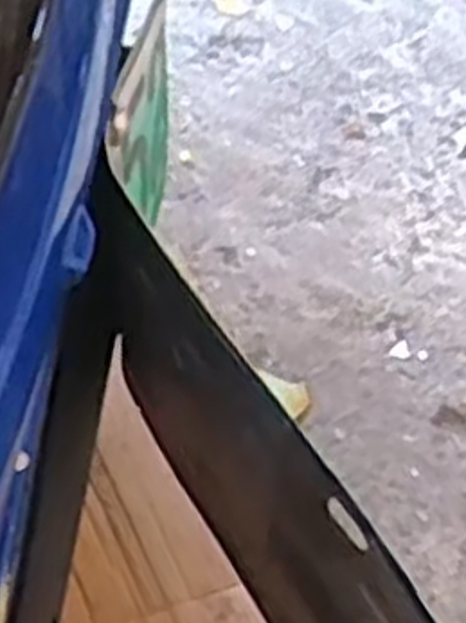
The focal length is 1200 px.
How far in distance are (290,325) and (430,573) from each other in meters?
0.260

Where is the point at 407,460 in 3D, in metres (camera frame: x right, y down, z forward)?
(0.143, 0.122, 0.986)

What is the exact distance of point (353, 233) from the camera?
116.0cm

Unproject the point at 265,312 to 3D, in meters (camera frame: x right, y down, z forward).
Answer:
(0.028, 0.002, 1.075)

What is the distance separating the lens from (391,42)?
4.444ft

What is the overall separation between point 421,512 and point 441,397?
12.0 centimetres

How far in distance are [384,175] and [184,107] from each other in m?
0.212

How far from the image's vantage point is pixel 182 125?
1.219 meters

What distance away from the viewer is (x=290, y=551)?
1.510 feet

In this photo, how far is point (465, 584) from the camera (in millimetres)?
927

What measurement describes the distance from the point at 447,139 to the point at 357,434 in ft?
1.304

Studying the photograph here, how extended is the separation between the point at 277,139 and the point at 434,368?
31.4 cm

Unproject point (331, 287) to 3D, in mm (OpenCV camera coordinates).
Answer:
(89, -21, 1104)

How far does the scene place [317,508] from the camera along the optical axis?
0.421m

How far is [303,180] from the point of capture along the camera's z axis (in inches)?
47.09

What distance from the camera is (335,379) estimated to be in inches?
40.55

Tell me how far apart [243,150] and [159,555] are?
0.467 metres

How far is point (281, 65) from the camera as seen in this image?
1.305 metres
